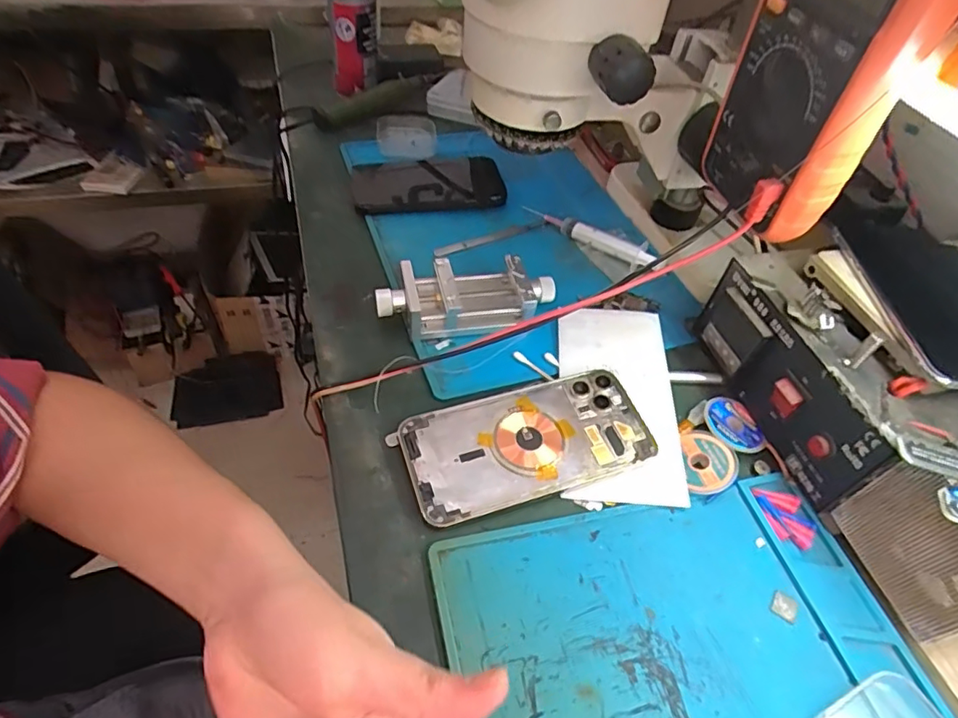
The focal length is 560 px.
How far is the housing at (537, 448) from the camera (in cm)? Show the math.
Edges: (410, 480), (636, 409)
Actual size ≈ 15.6 cm
Size in the image = √((636 - 410)² + (480 - 409)²) = 237 px
Distance from the camera = focal length × actual size / size in the image = 560 × 15.6 / 237 = 36.9 cm
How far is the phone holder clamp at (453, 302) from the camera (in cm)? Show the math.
Edges: (375, 302), (556, 291)
Actual size ≈ 14.1 cm
Size in the image = √((556 - 375)² + (302 - 291)²) = 181 px
Distance from the camera = focal length × actual size / size in the image = 560 × 14.1 / 181 = 43.6 cm
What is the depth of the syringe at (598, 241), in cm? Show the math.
Edges: (525, 206), (649, 264)
Actual size ≈ 12.8 cm
Size in the image = √((649 - 525)² + (264 - 206)²) = 137 px
Distance from the camera = focal length × actual size / size in the image = 560 × 12.8 / 137 = 52.3 cm
